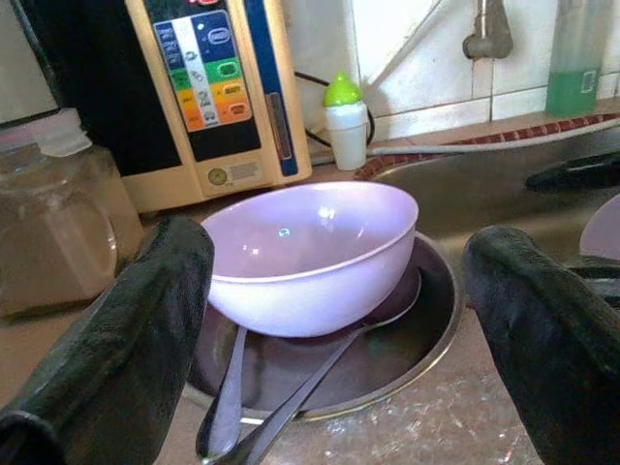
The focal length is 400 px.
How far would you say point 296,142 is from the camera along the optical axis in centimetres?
42.0

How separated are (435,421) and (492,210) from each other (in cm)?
43.0

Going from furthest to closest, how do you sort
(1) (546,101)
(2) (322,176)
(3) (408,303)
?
1. (1) (546,101)
2. (2) (322,176)
3. (3) (408,303)

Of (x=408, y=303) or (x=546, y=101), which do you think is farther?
(x=546, y=101)

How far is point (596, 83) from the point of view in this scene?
52.7 cm

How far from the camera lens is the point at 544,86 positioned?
0.581 m

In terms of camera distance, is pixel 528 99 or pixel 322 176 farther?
pixel 528 99

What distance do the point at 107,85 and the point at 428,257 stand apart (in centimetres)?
33.9

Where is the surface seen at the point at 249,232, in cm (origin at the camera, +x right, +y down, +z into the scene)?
(-4.5, -0.2, 28.7)

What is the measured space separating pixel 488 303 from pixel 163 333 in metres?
0.069

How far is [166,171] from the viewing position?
415mm

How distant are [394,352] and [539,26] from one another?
560mm

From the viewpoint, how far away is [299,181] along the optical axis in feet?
1.582

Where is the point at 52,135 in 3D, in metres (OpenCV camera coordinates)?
(-0.191, -0.075, 0.287)

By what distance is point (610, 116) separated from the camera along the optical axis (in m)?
0.525

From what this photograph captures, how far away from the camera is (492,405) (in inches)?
7.38

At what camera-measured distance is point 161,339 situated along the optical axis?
0.068 metres

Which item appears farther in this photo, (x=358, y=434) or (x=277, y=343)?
(x=277, y=343)

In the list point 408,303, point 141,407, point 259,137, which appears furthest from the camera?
point 259,137

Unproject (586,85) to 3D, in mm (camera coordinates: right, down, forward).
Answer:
(376, -205, 525)

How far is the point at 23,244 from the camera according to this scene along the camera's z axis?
0.290 meters

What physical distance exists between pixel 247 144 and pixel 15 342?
265 mm
